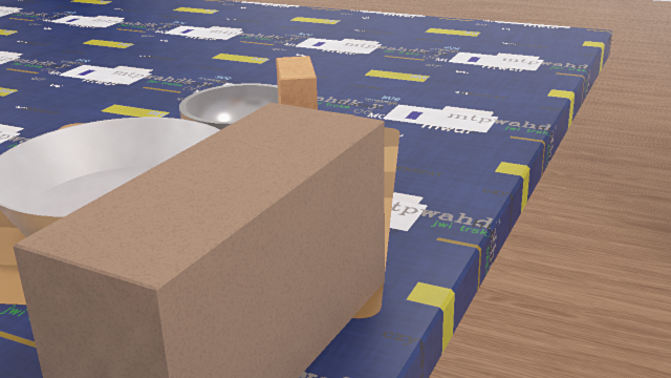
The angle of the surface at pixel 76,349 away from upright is 0°.
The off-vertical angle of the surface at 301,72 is 88°.
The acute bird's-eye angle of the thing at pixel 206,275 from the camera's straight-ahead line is 30°.
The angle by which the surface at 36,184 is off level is 63°.
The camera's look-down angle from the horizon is 25°.
